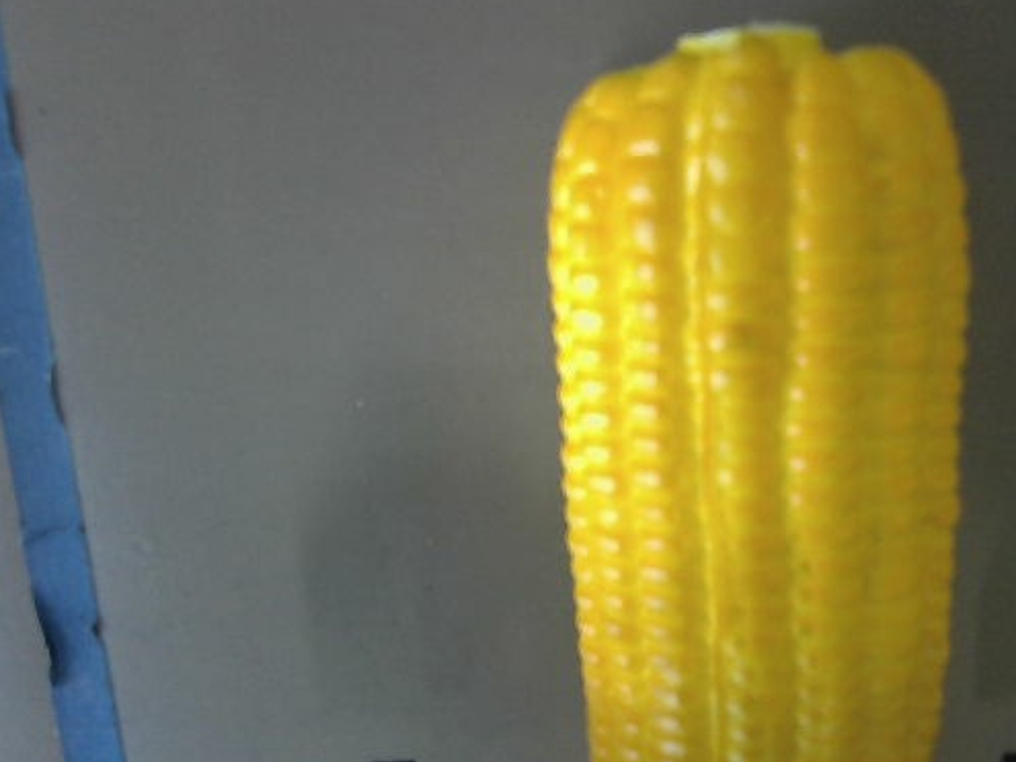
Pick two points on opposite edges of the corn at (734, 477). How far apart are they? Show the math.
Real size ≈ 4.7 cm
Edges: (563, 477), (957, 477)
Size in pixels = 957 - 563 = 394 px
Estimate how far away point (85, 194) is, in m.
0.137
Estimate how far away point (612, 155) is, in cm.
10.1
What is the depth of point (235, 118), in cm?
13.5
